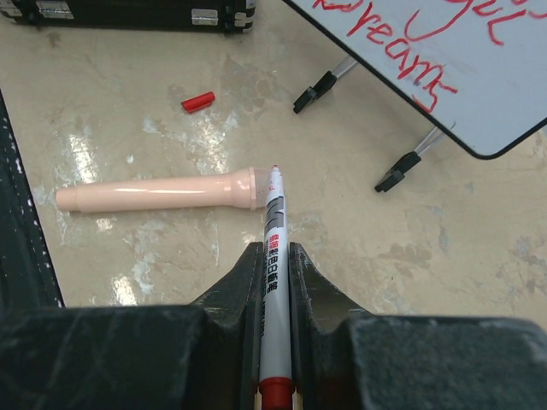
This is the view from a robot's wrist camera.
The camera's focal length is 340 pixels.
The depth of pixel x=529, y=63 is 28 centimetres.
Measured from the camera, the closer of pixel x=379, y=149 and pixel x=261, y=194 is pixel x=261, y=194.
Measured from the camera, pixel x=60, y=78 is 39 centimetres away.
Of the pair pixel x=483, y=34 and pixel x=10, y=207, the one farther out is pixel x=10, y=207.
